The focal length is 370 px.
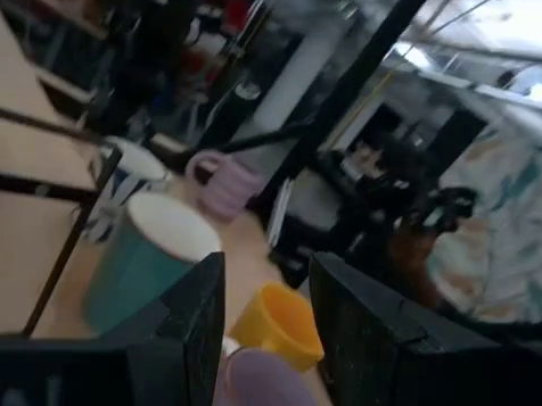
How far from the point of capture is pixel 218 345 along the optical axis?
0.292ft

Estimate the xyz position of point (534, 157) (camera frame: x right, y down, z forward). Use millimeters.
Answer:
(1493, -259, 2224)

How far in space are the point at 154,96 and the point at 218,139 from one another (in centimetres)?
123.4

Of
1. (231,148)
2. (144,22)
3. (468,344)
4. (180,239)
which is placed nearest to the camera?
(468,344)

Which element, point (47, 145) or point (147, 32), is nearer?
point (47, 145)

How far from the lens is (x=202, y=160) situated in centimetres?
67.8

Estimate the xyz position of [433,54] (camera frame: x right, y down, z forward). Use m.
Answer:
(1.744, -1.616, 4.149)

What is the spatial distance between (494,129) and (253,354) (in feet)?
9.167

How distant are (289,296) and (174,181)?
1.293ft

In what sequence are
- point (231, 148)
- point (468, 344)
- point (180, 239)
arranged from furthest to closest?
point (231, 148) → point (180, 239) → point (468, 344)

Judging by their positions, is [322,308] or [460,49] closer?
[322,308]

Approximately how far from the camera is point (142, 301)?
0.296 meters

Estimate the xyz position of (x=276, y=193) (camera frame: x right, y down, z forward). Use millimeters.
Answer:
(9, -20, 825)

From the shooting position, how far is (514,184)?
2227 millimetres

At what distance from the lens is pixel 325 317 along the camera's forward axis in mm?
92

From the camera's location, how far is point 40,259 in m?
0.337

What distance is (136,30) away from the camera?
564 mm

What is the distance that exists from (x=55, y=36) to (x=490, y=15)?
3.805m

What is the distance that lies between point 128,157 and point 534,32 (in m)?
4.017

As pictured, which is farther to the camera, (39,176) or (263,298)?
(263,298)

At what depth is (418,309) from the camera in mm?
72

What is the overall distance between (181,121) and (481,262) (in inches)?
86.08

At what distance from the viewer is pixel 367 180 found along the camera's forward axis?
0.921m
